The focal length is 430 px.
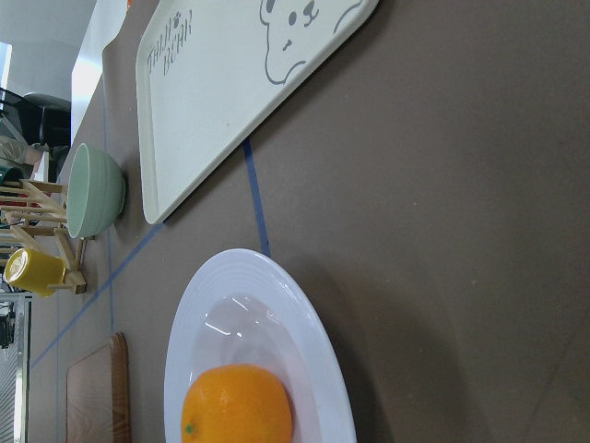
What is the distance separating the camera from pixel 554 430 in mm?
150

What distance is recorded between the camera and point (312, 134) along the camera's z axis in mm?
276

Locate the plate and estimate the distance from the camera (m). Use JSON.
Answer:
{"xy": [323, 369], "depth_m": 0.197}

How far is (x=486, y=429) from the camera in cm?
16.9

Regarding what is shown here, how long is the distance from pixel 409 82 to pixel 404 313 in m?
0.116

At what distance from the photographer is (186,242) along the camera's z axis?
417 millimetres

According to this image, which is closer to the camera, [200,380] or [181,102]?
[200,380]

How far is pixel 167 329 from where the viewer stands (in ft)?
1.424

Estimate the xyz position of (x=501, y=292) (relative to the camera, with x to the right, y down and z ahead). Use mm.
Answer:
(83, 29, 170)

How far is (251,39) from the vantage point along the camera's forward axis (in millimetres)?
347

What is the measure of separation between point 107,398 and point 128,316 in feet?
0.345

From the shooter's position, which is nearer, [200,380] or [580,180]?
[580,180]

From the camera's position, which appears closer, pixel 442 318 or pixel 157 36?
pixel 442 318

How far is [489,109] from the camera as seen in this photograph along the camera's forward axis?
0.181 metres

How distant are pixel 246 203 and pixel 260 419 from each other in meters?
0.162

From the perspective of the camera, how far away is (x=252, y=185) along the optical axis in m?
0.330

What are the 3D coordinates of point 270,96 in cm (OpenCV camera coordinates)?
(-1.8, -9.1, 31.3)

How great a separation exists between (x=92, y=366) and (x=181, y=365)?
348 millimetres
